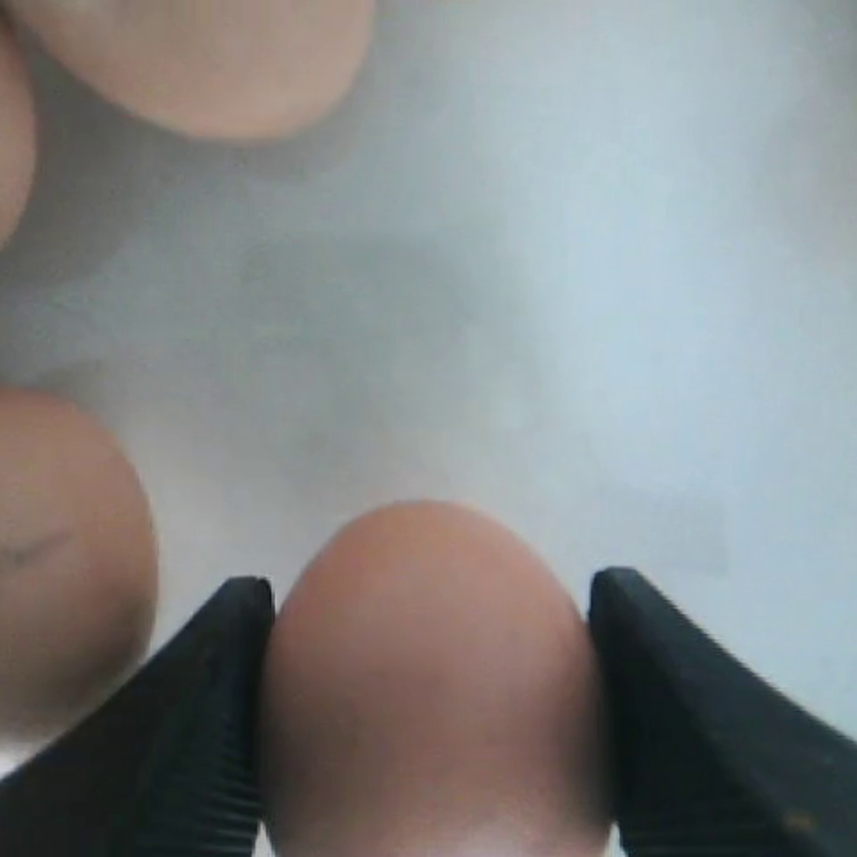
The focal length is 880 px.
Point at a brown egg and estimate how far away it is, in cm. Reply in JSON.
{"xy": [434, 722], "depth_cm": 9.0}
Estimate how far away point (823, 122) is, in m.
0.14
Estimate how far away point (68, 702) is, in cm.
10.9
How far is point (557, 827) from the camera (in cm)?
9.1
